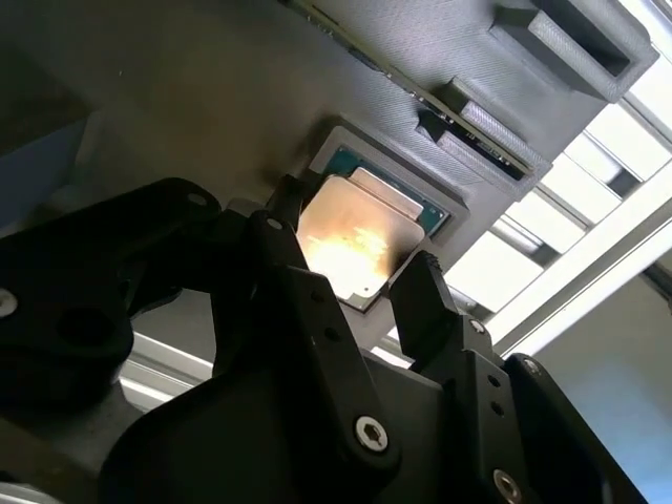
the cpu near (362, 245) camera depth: 15.1 centimeters
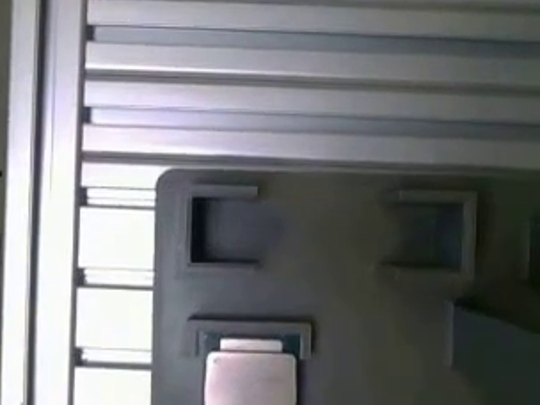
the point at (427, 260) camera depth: 34.3 centimeters
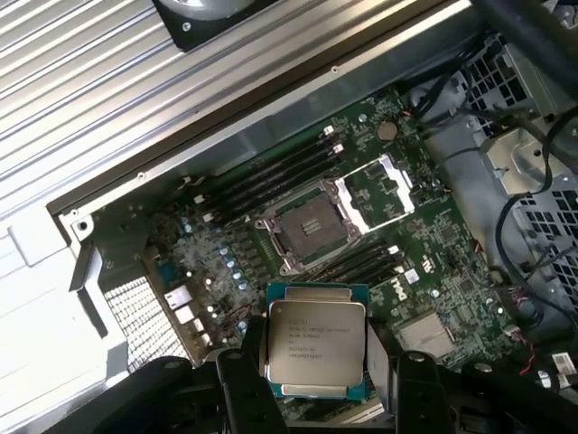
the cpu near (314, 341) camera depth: 15.8 centimeters
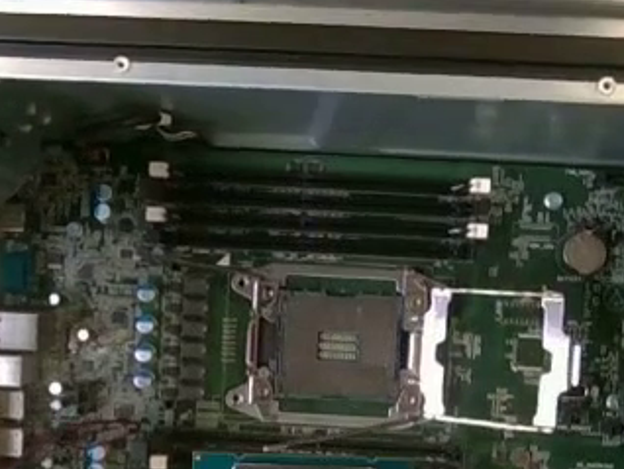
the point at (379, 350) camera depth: 37.0 centimeters
